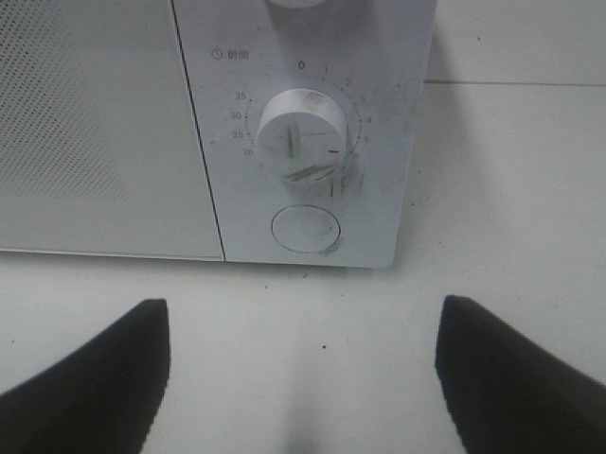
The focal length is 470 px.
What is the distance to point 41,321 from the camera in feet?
0.858

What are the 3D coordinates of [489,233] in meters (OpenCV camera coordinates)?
(0.119, 0.016, 0.305)

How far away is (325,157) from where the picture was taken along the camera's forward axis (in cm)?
18.9

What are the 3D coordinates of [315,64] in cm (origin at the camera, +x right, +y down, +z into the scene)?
(0.5, -5.5, 18.1)

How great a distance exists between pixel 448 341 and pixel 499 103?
36.5 cm

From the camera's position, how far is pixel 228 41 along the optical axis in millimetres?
178

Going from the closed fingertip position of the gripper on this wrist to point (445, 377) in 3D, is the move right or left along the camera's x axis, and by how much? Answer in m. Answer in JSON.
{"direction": "right", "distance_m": 0.034}

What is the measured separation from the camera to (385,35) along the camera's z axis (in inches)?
6.74

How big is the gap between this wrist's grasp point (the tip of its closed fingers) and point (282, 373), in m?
0.126

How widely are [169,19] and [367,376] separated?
0.182 m

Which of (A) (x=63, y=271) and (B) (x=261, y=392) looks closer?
(B) (x=261, y=392)

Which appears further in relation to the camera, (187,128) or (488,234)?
(488,234)

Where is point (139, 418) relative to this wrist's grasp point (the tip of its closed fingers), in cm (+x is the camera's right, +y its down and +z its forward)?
(-3.4, 1.3, -2.0)

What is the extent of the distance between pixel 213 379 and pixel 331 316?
0.070 metres

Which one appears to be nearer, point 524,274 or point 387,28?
point 387,28

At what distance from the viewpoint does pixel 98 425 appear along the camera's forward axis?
81mm

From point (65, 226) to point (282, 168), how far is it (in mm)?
137

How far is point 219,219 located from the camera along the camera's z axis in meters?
0.243

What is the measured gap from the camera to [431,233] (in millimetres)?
305

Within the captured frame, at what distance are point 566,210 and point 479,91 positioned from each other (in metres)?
0.165

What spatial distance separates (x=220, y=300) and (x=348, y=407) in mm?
92

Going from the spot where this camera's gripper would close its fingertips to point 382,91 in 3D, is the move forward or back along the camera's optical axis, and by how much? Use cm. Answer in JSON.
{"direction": "forward", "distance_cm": 6.5}

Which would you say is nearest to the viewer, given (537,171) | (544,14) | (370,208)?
(370,208)

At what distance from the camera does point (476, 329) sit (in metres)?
0.099

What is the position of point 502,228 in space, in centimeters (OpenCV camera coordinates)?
(12.9, 1.3, 30.8)

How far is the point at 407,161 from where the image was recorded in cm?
20.8

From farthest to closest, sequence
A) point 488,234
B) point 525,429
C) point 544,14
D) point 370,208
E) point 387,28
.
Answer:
point 544,14 > point 488,234 > point 370,208 > point 387,28 > point 525,429
